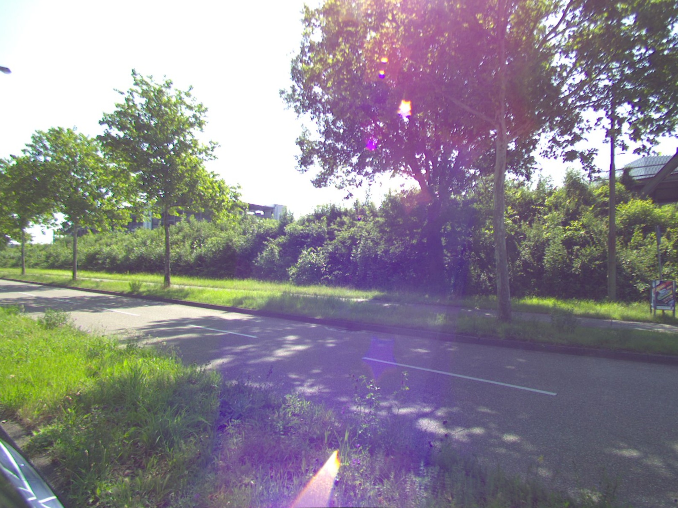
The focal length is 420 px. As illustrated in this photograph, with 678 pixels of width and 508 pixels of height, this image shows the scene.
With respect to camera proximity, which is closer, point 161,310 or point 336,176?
point 161,310

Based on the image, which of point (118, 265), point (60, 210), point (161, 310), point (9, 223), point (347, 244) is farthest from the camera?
point (118, 265)

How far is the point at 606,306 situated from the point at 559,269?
3.44m

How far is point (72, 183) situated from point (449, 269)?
1083 inches

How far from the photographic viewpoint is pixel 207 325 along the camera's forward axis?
11421 millimetres

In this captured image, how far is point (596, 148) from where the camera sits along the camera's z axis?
1107 cm

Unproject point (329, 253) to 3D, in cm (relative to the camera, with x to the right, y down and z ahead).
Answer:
(-67, -3, 3091)

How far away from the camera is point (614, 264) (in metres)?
16.4

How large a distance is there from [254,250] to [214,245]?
392cm

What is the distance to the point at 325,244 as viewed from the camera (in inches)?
1324

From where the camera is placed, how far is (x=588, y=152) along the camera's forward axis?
1117 cm

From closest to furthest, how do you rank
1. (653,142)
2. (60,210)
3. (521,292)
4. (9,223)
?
(653,142) → (521,292) → (60,210) → (9,223)

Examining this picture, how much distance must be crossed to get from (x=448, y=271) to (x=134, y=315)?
17343 mm

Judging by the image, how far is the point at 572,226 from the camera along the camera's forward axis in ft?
71.9

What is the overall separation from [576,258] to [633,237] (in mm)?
4222

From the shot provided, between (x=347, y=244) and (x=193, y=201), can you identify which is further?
(x=347, y=244)

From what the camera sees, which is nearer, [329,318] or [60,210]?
[329,318]

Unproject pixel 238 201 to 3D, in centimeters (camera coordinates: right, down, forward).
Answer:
(-577, -294, 2436)

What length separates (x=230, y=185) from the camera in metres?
25.2

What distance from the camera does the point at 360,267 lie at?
27.5 m

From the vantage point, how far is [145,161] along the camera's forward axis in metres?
20.4

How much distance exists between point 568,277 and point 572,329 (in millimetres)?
10521

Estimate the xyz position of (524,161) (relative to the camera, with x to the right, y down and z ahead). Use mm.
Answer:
(5712, -2766, 12869)
